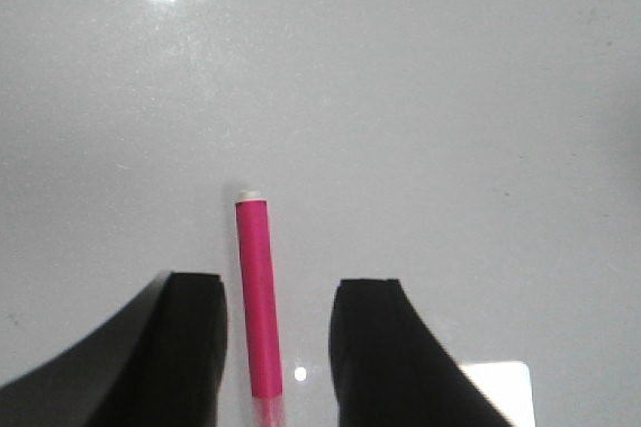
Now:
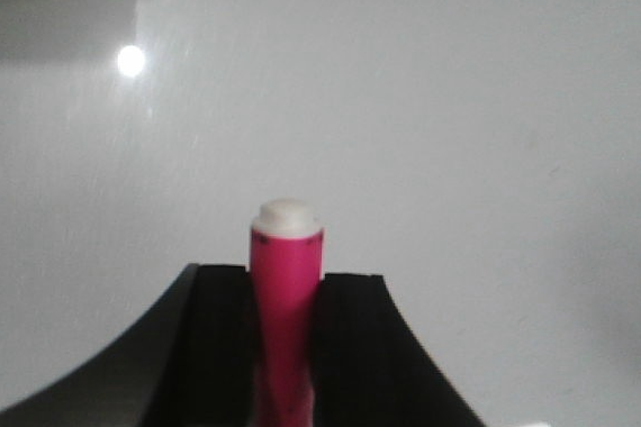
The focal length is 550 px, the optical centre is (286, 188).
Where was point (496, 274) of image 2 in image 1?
[559, 124]
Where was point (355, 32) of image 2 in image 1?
out of view
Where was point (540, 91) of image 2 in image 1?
out of view
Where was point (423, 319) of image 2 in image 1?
[493, 151]
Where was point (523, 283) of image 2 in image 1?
[580, 134]
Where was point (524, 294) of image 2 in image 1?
[580, 143]
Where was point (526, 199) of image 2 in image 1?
[595, 66]
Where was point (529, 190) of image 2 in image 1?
[598, 59]
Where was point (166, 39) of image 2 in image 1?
out of view
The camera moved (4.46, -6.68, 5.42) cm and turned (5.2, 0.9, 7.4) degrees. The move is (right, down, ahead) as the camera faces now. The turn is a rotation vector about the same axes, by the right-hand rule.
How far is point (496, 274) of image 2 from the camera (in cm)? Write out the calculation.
Same point in image 1: (559, 124)
Lens distortion: small
Corrected for the turn = (559, 124) rotated by (-5.2, -0.9, -7.4) degrees = (539, 141)
Parallax in y = 141 − 274 = -133 px
Pixels from centre = 141 − 188 = -47 px
Depth = (focal length × move down − pixels from centre × move ahead) ÷ parallax = (550 × (-6.68) − (-47) × 5.42) ÷ (-133) = (-3674 − (-254.74)) ÷ (-133) = -3419.26 ÷ (-133) = 25.7 cm
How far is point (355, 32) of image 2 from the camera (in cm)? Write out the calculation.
Same point in image 1: out of view, so can't triangulate
Depth by eye ≈ 27.8 cm
